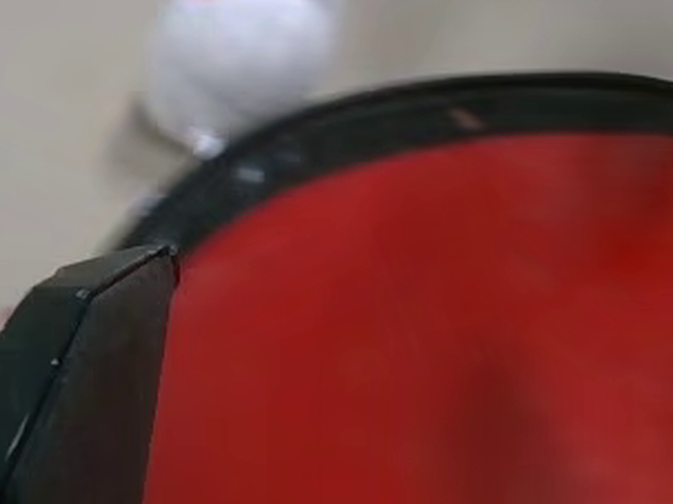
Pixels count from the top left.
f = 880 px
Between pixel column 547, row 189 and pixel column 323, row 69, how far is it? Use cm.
Approx. 7.2cm
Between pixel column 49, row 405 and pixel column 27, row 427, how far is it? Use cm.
Approx. 0.3cm
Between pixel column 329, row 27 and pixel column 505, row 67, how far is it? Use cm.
Approx. 4.9cm
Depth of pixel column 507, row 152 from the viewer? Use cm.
Approx. 19.8cm
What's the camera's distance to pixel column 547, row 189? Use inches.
Approx. 7.5in
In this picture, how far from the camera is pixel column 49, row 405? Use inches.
Approx. 2.6in
